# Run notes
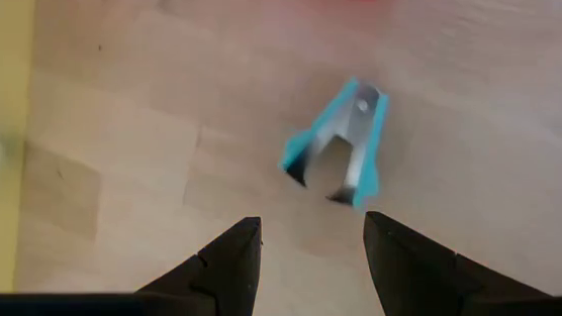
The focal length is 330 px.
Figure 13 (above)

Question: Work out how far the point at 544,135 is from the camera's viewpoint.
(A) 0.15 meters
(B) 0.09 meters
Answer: A

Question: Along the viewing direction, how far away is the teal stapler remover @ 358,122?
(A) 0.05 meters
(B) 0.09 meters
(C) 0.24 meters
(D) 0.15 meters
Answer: D

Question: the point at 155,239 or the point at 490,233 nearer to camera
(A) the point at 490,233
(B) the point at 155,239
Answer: A

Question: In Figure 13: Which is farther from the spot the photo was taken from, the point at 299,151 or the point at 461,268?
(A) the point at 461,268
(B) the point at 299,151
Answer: B

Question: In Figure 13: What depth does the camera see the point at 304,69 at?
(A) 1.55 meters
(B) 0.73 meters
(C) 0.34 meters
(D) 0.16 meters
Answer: D

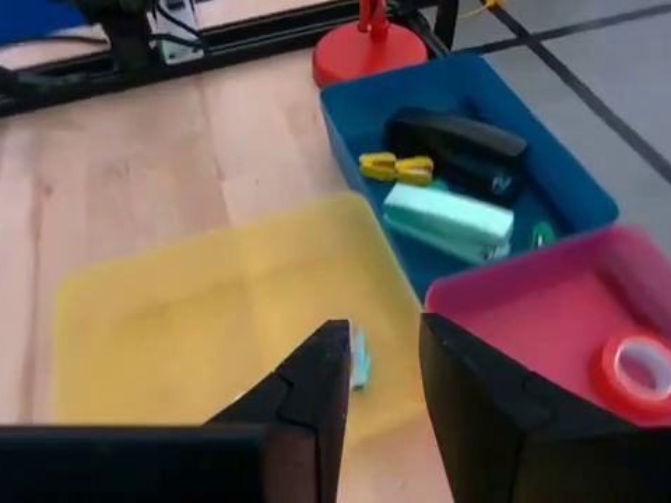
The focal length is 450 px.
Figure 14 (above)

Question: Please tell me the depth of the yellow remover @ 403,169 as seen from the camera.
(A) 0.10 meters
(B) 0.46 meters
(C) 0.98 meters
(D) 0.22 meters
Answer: B

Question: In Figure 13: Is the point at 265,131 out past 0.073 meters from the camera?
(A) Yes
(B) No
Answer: A

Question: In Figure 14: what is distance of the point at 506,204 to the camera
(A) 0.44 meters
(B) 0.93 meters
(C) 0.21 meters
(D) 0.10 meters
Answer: A

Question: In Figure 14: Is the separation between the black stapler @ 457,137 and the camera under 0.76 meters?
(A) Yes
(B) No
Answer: A

